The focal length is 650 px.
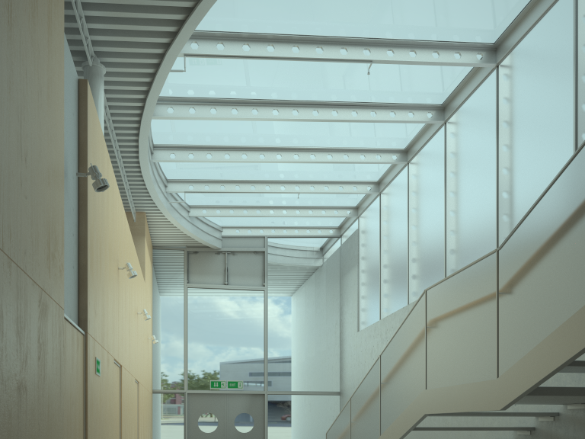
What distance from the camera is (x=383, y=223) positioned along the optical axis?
13728 mm

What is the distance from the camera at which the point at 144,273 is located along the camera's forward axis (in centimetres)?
1328

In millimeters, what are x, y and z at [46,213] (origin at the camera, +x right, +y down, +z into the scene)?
(-1405, -19, 3928)

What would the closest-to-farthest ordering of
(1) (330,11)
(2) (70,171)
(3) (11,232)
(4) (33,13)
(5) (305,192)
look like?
(3) (11,232) < (4) (33,13) < (2) (70,171) < (1) (330,11) < (5) (305,192)

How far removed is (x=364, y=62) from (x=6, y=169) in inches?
254

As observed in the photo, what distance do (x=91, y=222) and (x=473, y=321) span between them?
332cm

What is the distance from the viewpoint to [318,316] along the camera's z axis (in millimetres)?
16644

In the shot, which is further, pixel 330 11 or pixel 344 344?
pixel 344 344

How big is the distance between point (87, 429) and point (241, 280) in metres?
11.6

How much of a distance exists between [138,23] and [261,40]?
1.80 meters

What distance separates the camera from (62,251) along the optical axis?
14.4 feet

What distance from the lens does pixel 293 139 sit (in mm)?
11847

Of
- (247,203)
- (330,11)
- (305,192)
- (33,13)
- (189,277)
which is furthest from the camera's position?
(189,277)

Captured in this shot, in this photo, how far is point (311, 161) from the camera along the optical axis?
12.2 m

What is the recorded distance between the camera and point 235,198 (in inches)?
581

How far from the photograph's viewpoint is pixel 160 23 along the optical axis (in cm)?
750

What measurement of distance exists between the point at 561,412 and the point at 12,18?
586 cm

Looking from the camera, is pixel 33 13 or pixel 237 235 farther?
pixel 237 235

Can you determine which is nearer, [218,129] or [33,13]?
[33,13]

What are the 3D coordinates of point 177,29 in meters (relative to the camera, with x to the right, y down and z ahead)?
(-1.16, -1.83, 7.56)

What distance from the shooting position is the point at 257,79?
9.78 meters

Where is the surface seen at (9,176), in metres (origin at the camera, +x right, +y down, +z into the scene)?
(-1.28, -0.17, 3.17)

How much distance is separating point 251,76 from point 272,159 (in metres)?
2.56
